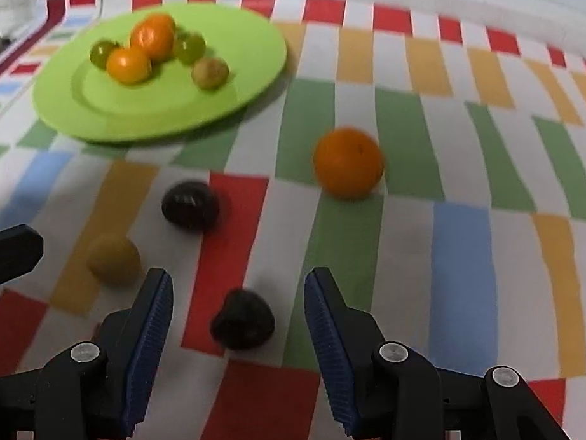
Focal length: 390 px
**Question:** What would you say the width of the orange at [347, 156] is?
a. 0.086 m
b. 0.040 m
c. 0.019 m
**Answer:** b

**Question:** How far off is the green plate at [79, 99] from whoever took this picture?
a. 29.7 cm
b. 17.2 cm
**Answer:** a

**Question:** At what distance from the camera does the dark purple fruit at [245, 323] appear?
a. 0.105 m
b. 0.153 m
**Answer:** b

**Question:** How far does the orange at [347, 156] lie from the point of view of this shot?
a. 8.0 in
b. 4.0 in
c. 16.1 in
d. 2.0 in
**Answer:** a

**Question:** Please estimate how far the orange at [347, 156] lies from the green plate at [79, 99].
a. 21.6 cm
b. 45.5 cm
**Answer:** a

